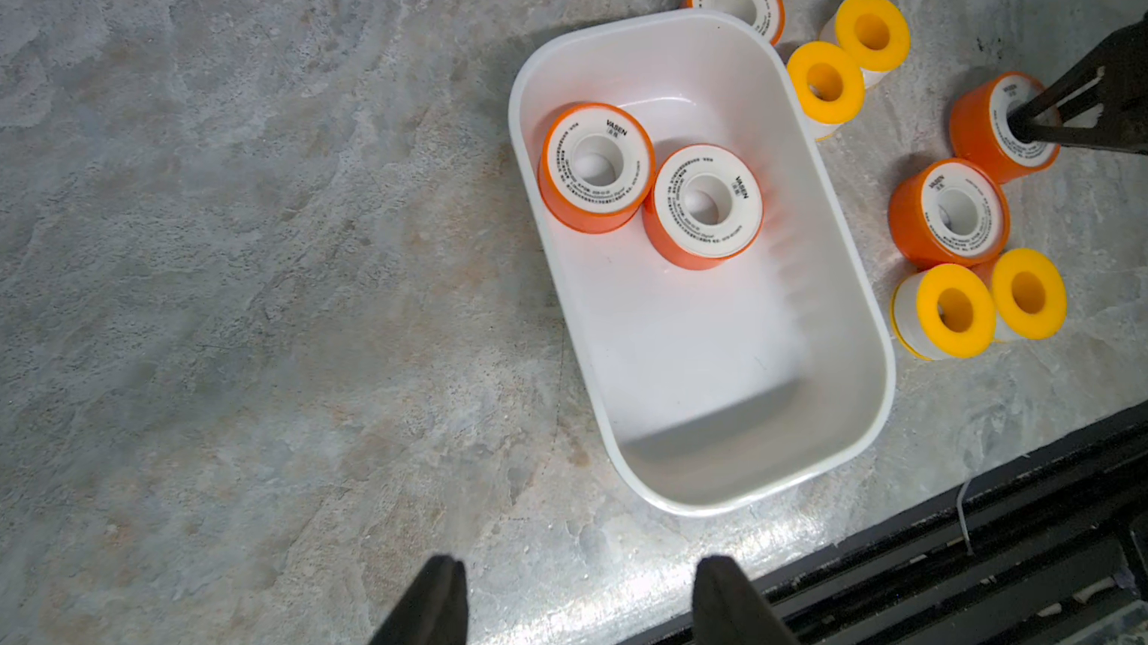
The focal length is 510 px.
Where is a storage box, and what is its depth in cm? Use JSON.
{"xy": [695, 368], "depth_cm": 31.3}
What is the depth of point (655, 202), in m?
0.302
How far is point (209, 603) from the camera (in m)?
0.256
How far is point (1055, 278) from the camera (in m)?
0.336
